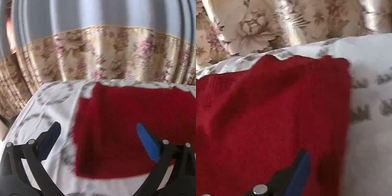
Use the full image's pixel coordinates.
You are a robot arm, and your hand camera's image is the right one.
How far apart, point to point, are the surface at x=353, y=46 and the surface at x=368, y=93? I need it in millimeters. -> Estimated: 115 mm.
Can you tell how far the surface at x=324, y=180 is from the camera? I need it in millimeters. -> Approximately 136 mm.
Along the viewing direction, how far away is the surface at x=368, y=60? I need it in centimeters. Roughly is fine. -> I'd estimate 27 cm.
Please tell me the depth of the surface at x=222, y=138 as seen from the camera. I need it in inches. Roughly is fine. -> It's about 8 in away.
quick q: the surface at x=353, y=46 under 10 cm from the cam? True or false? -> False
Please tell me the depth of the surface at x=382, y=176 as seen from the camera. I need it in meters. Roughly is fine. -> Close to 0.15 m.
